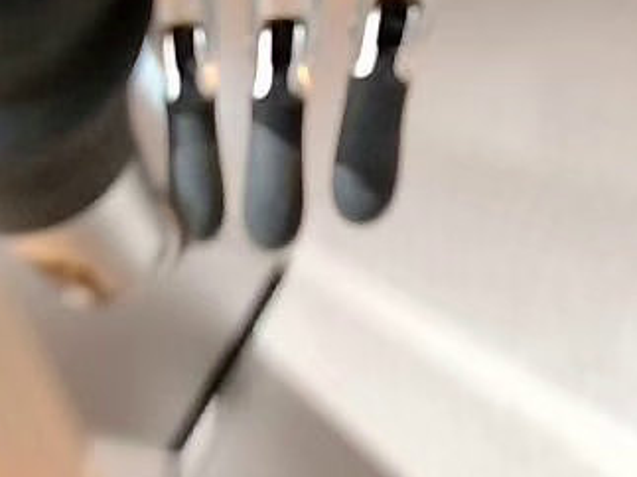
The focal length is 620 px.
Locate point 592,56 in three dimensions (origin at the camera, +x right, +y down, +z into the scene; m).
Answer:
(0.317, -0.218, 0.815)

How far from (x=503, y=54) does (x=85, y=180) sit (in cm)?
88.7

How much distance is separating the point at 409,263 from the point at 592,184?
0.237 m

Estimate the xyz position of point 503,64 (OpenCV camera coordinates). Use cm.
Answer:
(24.1, -23.5, 89.4)

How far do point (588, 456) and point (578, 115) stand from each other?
1.247 feet

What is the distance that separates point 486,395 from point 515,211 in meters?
0.222

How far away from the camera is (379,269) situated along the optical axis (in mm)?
924

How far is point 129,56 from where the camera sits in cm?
6.9

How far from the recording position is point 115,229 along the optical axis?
14.4cm

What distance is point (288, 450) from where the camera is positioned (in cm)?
93.1

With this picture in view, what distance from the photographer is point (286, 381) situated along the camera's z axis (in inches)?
38.37

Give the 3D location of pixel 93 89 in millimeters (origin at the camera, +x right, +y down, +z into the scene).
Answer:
(-26, -17, 68)

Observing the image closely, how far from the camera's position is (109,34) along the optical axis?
0.064 meters

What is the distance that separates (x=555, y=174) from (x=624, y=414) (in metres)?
0.274

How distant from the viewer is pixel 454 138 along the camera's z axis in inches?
35.92

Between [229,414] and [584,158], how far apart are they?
2.098 feet

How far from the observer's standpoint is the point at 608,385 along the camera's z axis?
0.705 meters

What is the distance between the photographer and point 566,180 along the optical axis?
0.790m
